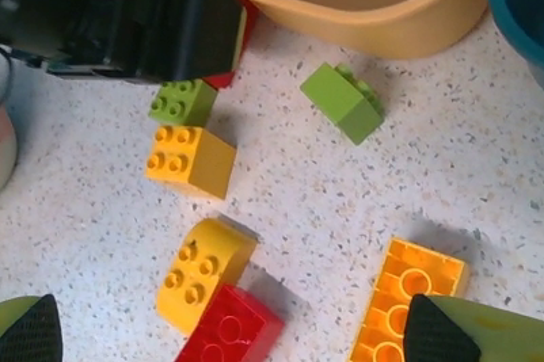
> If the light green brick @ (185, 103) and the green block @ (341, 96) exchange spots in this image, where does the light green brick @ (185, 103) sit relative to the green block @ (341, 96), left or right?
right
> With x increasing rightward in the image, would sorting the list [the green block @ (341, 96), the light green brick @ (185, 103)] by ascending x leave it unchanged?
no
